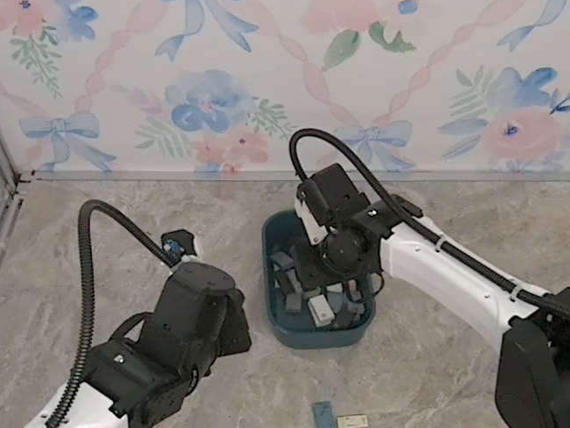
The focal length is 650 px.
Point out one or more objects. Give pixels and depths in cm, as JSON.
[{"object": "white eraser", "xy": [320, 312], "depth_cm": 101.7}]
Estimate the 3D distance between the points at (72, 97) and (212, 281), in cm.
66.3
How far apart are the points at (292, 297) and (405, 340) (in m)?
0.188
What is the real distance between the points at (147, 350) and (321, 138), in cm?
32.7
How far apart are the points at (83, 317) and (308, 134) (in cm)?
38.6
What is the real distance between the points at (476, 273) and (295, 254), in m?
0.304
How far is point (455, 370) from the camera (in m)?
0.978
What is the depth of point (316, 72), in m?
1.093
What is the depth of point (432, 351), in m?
0.999
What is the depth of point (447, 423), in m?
0.928
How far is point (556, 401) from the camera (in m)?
0.595
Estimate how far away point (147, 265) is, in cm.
109.7
